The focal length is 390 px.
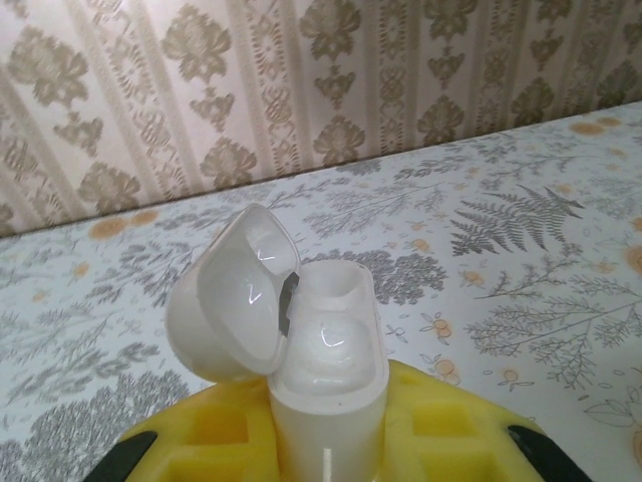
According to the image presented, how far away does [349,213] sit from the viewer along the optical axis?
0.420m

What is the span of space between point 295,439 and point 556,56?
2.009ft

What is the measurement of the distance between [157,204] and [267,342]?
0.459 meters

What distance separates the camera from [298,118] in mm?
470

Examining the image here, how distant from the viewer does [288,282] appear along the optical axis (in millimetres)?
90

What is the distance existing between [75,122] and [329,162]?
29.0 cm

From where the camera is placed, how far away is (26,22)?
350 mm

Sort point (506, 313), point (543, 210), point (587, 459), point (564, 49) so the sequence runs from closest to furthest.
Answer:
1. point (587, 459)
2. point (506, 313)
3. point (543, 210)
4. point (564, 49)

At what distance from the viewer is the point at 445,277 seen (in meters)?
0.336

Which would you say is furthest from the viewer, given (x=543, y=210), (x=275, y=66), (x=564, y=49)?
(x=564, y=49)

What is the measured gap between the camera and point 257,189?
47.4 cm

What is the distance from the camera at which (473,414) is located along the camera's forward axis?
6.3cm

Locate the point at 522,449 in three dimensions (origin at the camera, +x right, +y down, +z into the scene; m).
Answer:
(0.028, 0.029, 0.055)

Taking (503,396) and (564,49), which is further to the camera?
(564,49)

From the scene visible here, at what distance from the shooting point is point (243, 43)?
40.6 centimetres

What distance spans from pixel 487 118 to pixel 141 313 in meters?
0.492

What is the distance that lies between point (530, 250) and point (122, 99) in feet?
1.416

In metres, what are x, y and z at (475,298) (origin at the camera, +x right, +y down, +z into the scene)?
(0.123, 0.046, 0.315)

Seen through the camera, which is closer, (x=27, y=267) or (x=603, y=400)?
(x=603, y=400)

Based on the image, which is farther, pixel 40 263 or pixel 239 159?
pixel 239 159

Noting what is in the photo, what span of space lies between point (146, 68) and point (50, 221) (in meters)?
0.222

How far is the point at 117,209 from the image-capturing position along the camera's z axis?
1.567 feet

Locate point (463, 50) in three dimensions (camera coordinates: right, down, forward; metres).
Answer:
(0.170, -0.233, 0.473)
